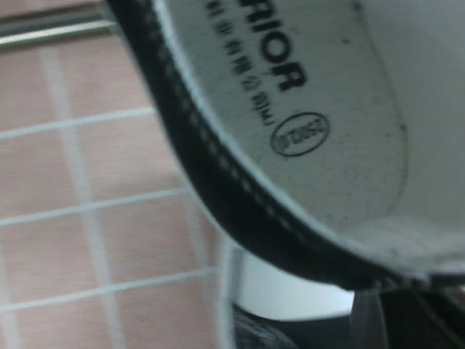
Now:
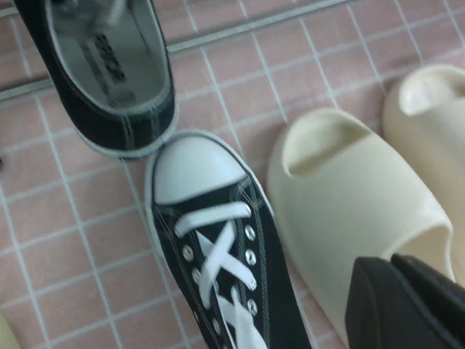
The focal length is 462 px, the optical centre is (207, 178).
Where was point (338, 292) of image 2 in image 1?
out of view
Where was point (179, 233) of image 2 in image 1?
out of view
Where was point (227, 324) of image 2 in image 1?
out of view
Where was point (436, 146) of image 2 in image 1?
out of view
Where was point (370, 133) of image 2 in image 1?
out of view
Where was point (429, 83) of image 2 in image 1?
out of view
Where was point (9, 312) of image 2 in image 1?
out of view
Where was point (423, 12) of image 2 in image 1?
out of view
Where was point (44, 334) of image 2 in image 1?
out of view
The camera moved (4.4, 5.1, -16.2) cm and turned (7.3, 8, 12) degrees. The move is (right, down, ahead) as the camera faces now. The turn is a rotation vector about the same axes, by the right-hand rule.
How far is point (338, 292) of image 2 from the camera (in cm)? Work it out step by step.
Match in image 1: out of view, so can't triangulate
Estimated depth: about 34.6 cm
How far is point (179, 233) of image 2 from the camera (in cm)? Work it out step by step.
Match in image 1: out of view, so can't triangulate
Estimated depth: about 31.9 cm
